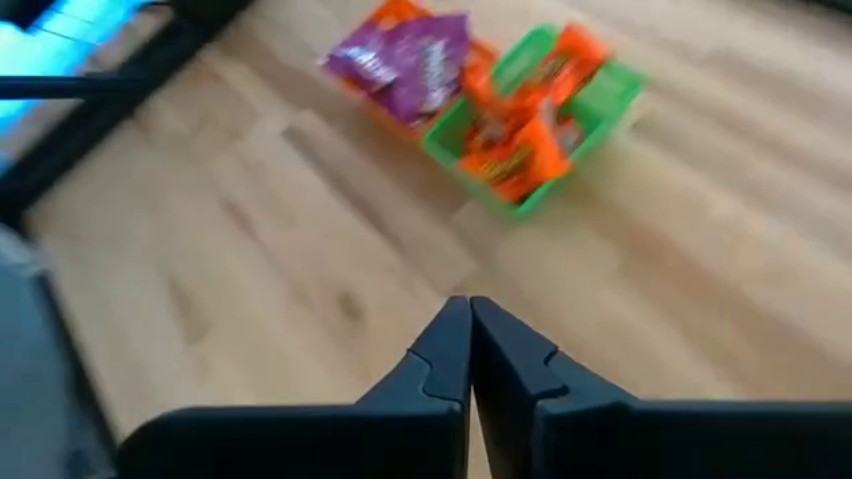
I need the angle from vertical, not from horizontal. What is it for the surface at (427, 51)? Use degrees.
approximately 68 deg

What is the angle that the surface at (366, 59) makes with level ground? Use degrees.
approximately 5 deg

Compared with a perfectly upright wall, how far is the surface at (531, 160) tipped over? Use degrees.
approximately 63 deg

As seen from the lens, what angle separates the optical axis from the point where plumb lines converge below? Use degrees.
approximately 26 deg

